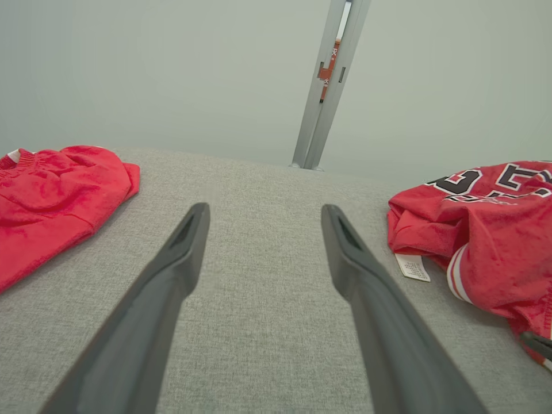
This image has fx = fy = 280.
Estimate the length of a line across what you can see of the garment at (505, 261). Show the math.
Real size ≈ 16.6 cm
Edge pixels: (491, 166), (516, 335)
Apparent size = √((516 - 491)² + (335 - 166)²) = 171 px
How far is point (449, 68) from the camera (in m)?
0.652
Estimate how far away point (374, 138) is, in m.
0.744
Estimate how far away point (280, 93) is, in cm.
67.5
